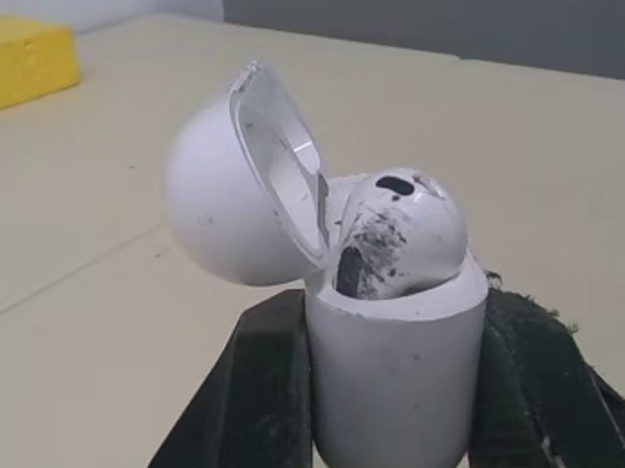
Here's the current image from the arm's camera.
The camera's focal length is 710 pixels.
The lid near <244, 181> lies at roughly seven centimetres from the camera.
